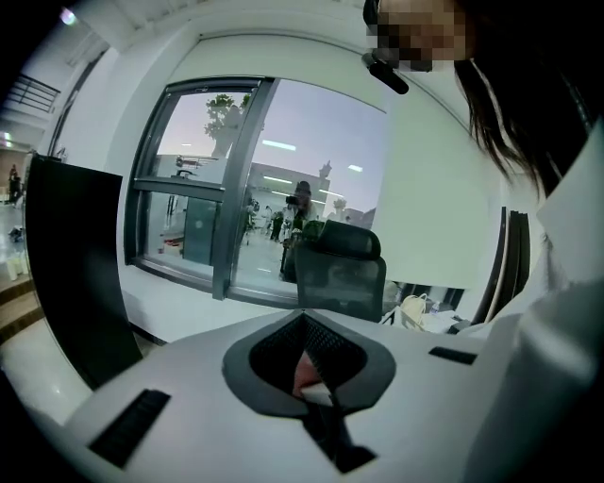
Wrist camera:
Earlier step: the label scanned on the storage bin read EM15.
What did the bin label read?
The bin label read EM15.

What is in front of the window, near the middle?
It is a black office chair with a headrest.

i need the depth for the surface at (179,261)
[mm]
That's 933 millimeters.

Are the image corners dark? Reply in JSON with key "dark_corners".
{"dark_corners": true}

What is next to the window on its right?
A pale, plain wall or blind panel is next to the window on its right.

